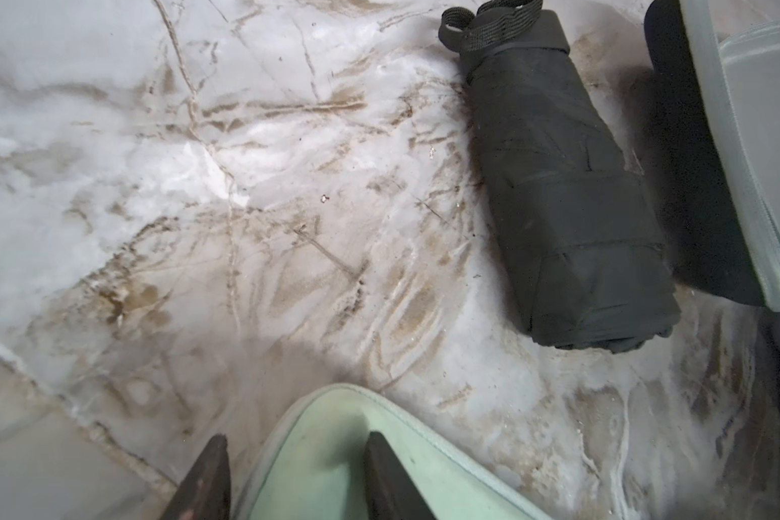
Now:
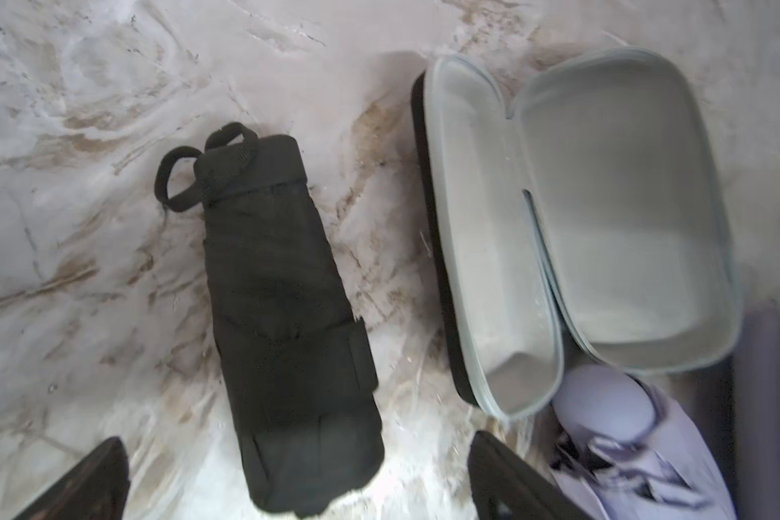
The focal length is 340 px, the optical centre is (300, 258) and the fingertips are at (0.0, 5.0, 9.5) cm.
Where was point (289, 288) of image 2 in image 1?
[587, 129]
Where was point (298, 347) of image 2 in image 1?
[603, 178]
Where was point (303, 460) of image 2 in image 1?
[622, 283]
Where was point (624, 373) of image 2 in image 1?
out of view
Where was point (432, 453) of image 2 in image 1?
[668, 360]
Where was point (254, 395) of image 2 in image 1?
[563, 214]
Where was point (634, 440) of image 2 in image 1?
out of view
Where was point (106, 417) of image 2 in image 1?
[372, 240]
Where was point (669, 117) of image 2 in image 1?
out of view
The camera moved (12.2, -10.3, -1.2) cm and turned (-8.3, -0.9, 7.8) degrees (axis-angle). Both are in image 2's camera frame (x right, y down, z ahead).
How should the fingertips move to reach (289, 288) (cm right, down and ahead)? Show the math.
Match in image 1: (587, 129)
Lens distortion: small
With the camera's turn undone = (587, 129) rotated by (8.3, 0.9, -7.8) degrees = (594, 24)
Shift in x = 594 - 289 = 305 px
Pixels from centre = 594 - 300 = 294 px
Depth = (focal length * move right - pixels from centre * move ahead) / shift = (340 * 12.2 - 294 * (-1.2)) / 305 = (4148 - (-352.8)) / 305 = 4500.8 / 305 = 14.8 cm
Right of the camera = (x - centre x) * depth / focal length = (289 - 300) * 14.8 / 340 = -0.5 cm
Down from the camera = (y - centre y) * depth / focal length = (288 - 258) * 14.8 / 340 = 1.3 cm
From the fingertips = (right, down, depth) - fingertips = (-0.5, 1.3, 14.8) - (0.0, 5.0, 9.5) = (-0.5, -3.7, 5.3) cm
Would the fingertips close on that exact spot? no
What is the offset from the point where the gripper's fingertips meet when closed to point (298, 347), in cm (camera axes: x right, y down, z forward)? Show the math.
Match in image 1: (603, 178)
Lens distortion: small
With the camera's turn undone = (603, 178) rotated by (8.3, 0.9, -7.8) degrees = (612, 78)
Shift in x = 612 - 298 = 314 px
Pixels from centre = 612 - 300 = 312 px
Depth = (focal length * move right - pixels from centre * move ahead) / shift = (340 * 12.2 - 312 * (-1.2)) / 314 = (4148 - (-374.4)) / 314 = 4522.4 / 314 = 14.4 cm
Right of the camera ≈ -0.1 cm
Down from the camera ≈ 3.5 cm
From the fingertips = (right, down, depth) - fingertips = (-0.1, 3.5, 14.4) - (0.0, 5.0, 9.5) = (-0.1, -1.5, 4.9) cm
Would the fingertips close on that exact spot? no
